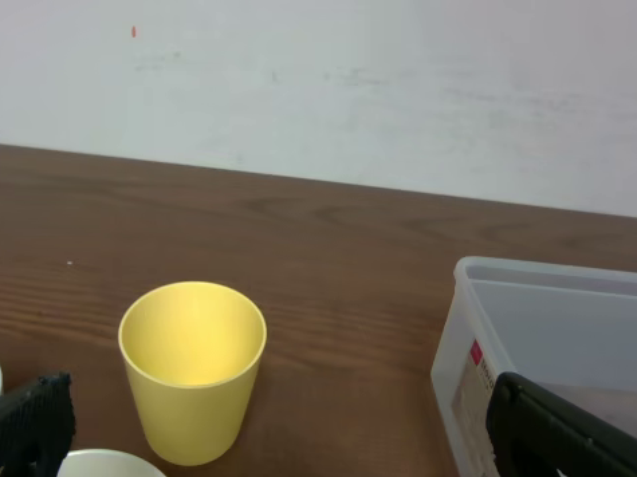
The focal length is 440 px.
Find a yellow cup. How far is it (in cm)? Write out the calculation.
Position in the image: (193, 326)
Edges: (158, 453), (207, 283)
Size in pixels = √((207 − 158)² + (453 − 283)²) = 177 px
Real size ≈ 9.9 cm
Depth = focal length × real size ÷ size in pixels = 440 × 9.9 ÷ 177 = 24.6 cm
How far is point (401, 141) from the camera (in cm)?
57.2
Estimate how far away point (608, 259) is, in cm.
51.1
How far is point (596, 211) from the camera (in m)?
0.610
